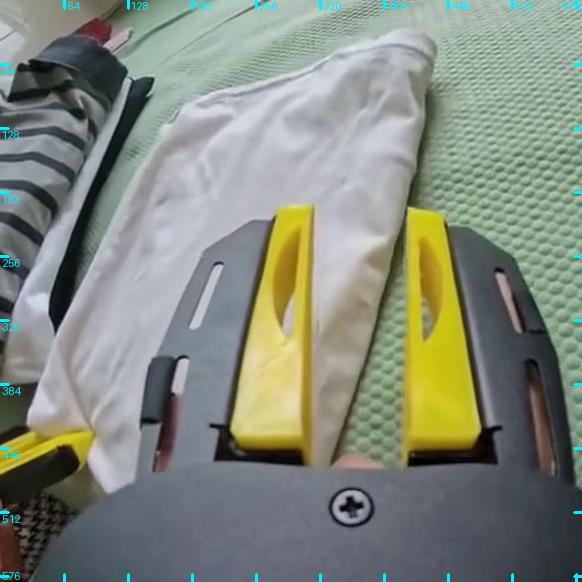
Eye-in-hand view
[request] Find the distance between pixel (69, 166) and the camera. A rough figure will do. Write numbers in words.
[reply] thirty-seven centimetres
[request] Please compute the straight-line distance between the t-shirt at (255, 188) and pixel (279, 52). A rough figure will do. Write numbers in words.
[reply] twenty-five centimetres
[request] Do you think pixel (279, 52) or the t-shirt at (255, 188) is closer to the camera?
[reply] the t-shirt at (255, 188)
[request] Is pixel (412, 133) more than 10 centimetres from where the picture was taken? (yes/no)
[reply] yes
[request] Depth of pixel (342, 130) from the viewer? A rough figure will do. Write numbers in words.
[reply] twenty-six centimetres
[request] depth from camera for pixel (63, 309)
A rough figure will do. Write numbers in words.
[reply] thirty-nine centimetres
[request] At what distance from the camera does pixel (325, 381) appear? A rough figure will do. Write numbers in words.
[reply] nineteen centimetres
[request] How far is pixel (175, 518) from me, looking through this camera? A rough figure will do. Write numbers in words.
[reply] five centimetres
